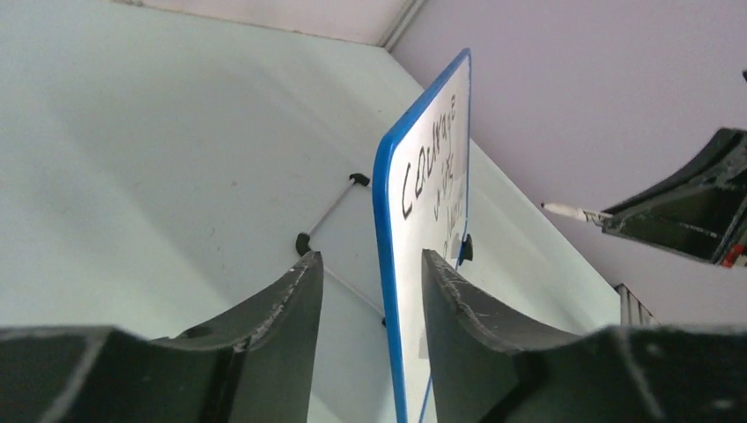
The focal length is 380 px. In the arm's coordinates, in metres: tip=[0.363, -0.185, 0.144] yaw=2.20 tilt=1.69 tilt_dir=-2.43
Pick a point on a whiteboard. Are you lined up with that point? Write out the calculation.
Whiteboard: at (421, 165)
Where the gripper would land, going straight down: (247, 390)
Gap right in the picture ~ 0.023 m
Gap up in the picture ~ 0.070 m
Picture right, in the arm's axes = (cos(yaw), sin(yaw)) = (cos(2.20), sin(2.20)) = (-0.589, 0.808)
Picture up, in the arm's axes = (-sin(yaw), cos(yaw)) = (-0.808, -0.589)
Move = gap right * picture right + gap up * picture up = 0.023 * (-0.589, 0.808) + 0.070 * (-0.808, -0.589) = (-0.070, -0.023) m
Goal = tip + move = (0.363, -0.185) + (-0.070, -0.023) = (0.293, -0.208) m
Length of the move = sqrt((-0.070)**2 + (-0.023)**2) = 0.074 m
Lined up (within 0.02 m)? 0.074 >= 0.02, so no
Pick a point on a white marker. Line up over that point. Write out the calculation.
White marker: at (577, 213)
Where the gripper would land, going straight down: (247, 390)
Gap right in the picture ~ 0.205 m
Gap up in the picture ~ 0.146 m
Picture right, in the arm's axes = (cos(yaw), sin(yaw)) = (cos(2.20), sin(2.20)) = (-0.589, 0.808)
Picture up, in the arm's axes = (-sin(yaw), cos(yaw)) = (-0.808, -0.589)
Move = gap right * picture right + gap up * picture up = 0.205 * (-0.589, 0.808) + 0.146 * (-0.808, -0.589) = (-0.239, 0.080) m
Goal = tip + move = (0.363, -0.185) + (-0.239, 0.080) = (0.124, -0.105) m
Length of the move = sqrt((-0.239)**2 + 0.080**2) = 0.252 m
Lined up to begin with (within 0.02 m)? 0.252 >= 0.02, so no
